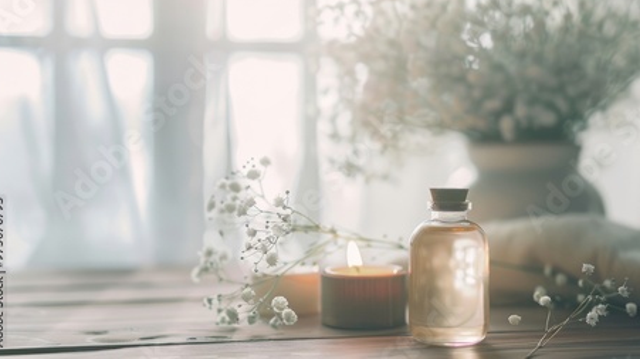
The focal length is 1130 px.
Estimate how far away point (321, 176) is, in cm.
108.4
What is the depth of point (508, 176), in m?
0.81
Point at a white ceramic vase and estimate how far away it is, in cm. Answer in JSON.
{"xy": [530, 182], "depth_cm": 80.2}
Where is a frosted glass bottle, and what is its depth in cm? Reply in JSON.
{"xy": [449, 274], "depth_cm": 62.8}
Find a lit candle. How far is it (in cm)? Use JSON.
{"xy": [363, 294], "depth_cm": 64.1}
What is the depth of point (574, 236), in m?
0.71
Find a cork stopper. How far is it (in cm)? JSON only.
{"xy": [449, 199], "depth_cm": 60.9}
